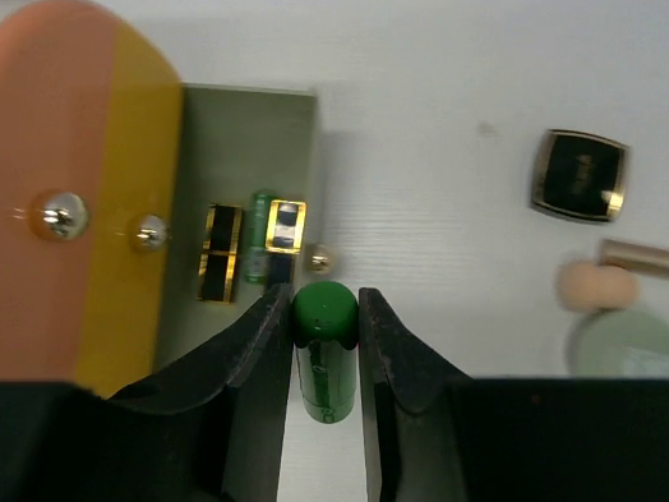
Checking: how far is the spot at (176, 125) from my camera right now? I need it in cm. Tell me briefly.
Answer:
The depth of the spot at (176, 125) is 32.4cm.
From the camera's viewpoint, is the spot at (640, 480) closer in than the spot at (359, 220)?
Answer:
yes
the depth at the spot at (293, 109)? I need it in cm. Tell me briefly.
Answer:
Measured from the camera, the spot at (293, 109) is 33.8cm away.
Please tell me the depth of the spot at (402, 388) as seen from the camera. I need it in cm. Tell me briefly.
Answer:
Along the camera's viewing axis, the spot at (402, 388) is 7.4cm out.
